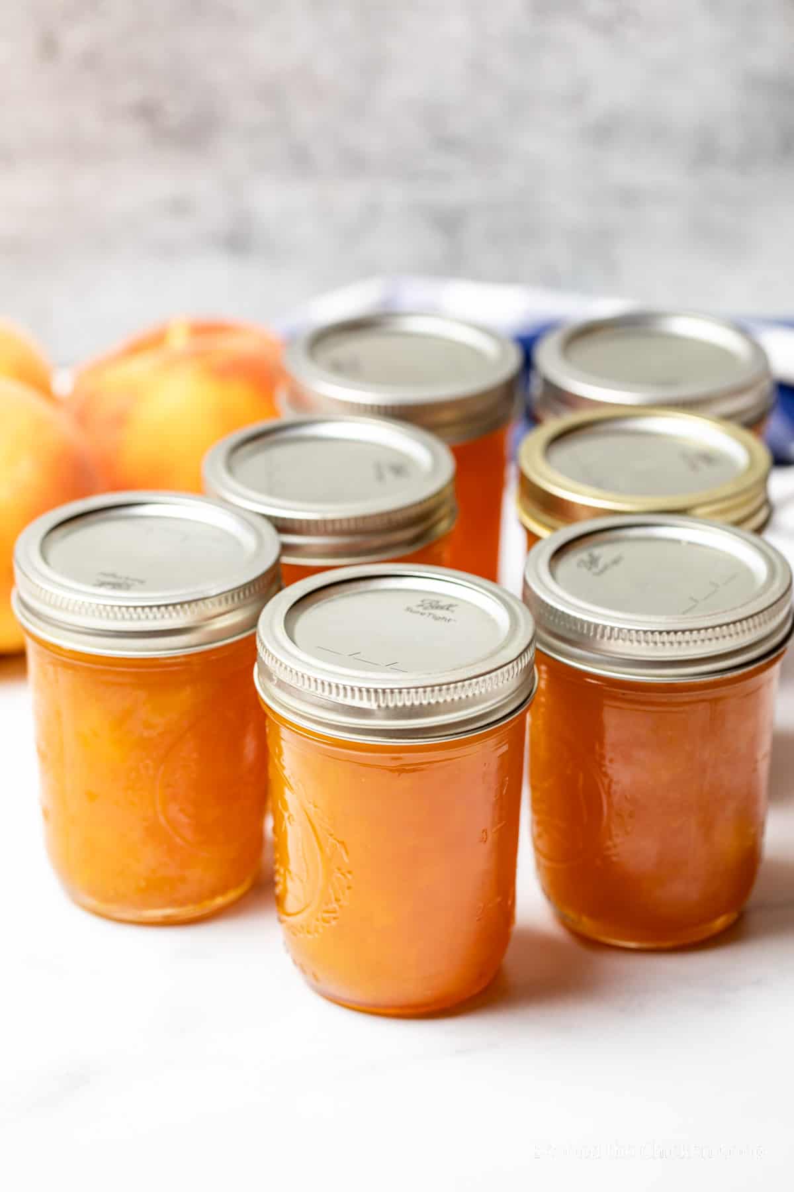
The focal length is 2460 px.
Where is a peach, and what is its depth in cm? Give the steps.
Location: (173, 399)
Opposite edges: (89, 445), (278, 342)
Apparent size = √((278 − 89)² + (445 − 342)²) = 215 px
True size ≈ 7.6 cm
Distance = focal length × true size / apparent size = 2460 × 7.6 / 215 = 87.0 cm
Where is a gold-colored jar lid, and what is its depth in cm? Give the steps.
Location: (642, 469)
Opposite edges: (521, 469), (770, 466)
Apparent size = √((770 − 521)² + (469 − 466)²) = 249 px
True size ≈ 7.4 cm
Distance = focal length × true size / apparent size = 2460 × 7.4 / 249 = 73.1 cm
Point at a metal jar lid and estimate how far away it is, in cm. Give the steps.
Location: (394, 653)
Opposite edges: (259, 653), (532, 653)
Apparent size = 532 − 259 = 273 px
True size ≈ 6.9 cm
Distance = focal length × true size / apparent size = 2460 × 6.9 / 273 = 62.2 cm
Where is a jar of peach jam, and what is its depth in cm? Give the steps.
Location: (397, 781)
Opposite edges: (393, 566), (397, 1013)
Apparent size = √((397 − 393)² + (1013 − 566)²) = 447 px
True size ≈ 11.2 cm
Distance = focal length × true size / apparent size = 2460 × 11.2 / 447 = 61.6 cm
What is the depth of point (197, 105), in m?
1.192
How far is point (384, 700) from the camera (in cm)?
59.5
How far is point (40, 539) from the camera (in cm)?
67.5
